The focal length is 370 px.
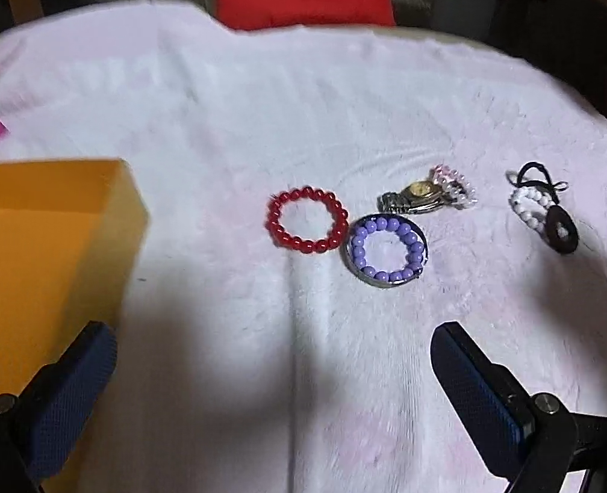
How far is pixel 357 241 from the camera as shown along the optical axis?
0.266 meters

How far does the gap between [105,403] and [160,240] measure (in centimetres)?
13.3

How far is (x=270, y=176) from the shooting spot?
31.2 centimetres

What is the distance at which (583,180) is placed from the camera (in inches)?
13.20

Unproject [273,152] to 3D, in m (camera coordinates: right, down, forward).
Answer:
(-0.027, -0.086, 0.333)

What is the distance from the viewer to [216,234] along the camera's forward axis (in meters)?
0.276

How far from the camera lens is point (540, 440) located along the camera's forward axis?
57mm

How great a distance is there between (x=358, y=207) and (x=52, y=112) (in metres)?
0.468

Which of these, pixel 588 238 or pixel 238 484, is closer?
pixel 238 484

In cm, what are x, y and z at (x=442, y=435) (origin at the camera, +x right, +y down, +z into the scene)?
(8.3, 11.2, 18.8)

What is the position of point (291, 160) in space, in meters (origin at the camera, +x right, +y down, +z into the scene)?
(-0.010, -0.077, 0.325)

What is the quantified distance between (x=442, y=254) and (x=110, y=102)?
17.68 inches

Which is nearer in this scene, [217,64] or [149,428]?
[149,428]

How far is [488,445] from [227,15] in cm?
81.8

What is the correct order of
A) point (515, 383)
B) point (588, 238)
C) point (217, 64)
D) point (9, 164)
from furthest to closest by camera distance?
point (217, 64) > point (588, 238) > point (9, 164) > point (515, 383)

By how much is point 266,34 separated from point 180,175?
1.283 feet

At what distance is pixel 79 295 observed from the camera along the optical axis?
177mm

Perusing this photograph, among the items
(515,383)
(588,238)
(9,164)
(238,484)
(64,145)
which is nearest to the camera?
(515,383)

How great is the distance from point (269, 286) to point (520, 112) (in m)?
0.412

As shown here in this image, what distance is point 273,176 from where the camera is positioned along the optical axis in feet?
1.023

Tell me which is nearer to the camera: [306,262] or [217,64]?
[306,262]

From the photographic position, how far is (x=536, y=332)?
22.4 cm

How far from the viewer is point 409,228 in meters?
0.273
